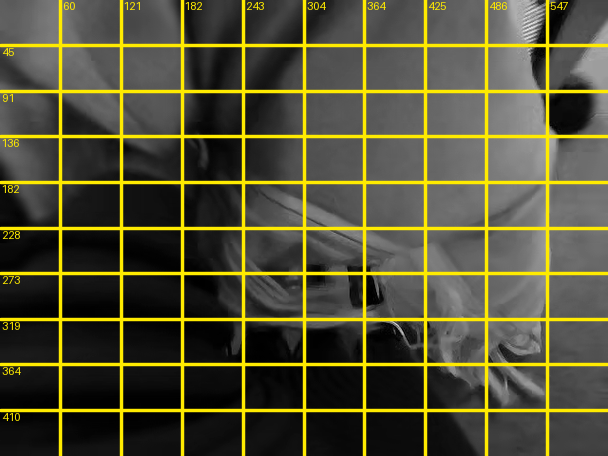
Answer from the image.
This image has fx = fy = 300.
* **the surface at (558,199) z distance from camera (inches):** 12
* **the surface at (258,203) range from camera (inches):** 3
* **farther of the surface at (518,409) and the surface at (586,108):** surface at (586,108)
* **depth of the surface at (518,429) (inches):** 9
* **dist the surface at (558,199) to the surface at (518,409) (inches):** 8
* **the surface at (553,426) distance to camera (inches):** 9
